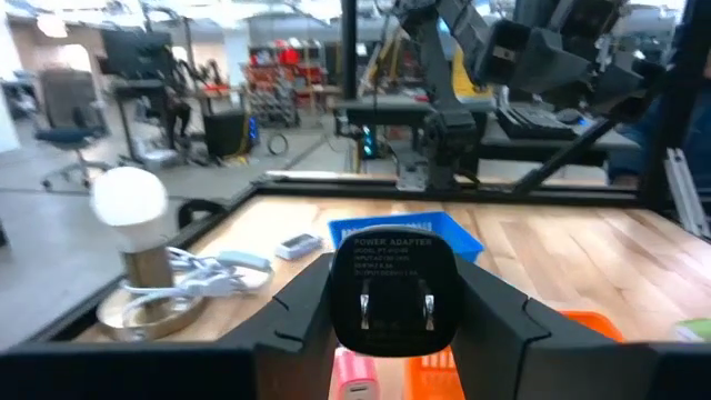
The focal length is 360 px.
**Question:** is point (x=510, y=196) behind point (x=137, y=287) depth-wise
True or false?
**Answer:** true

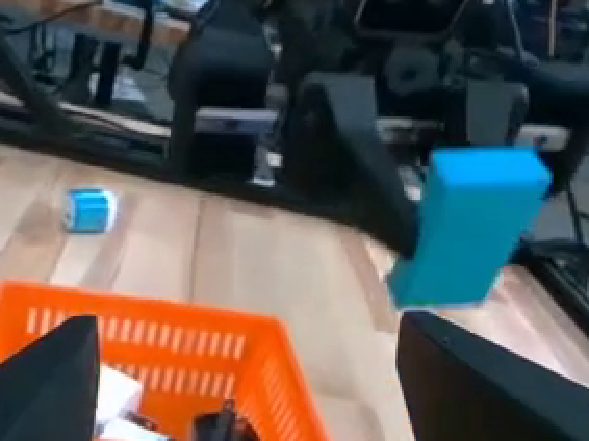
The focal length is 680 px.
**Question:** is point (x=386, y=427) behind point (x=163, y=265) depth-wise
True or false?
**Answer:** false

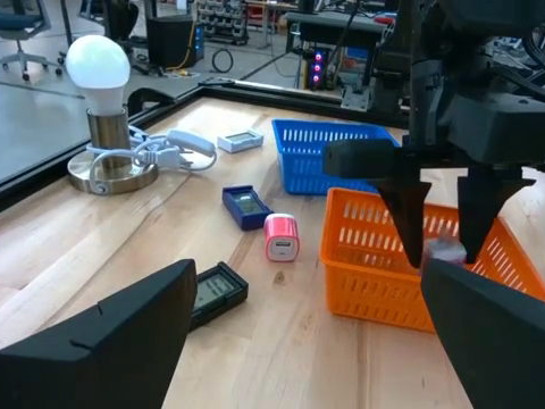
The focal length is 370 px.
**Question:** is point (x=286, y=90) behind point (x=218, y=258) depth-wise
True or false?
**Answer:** true

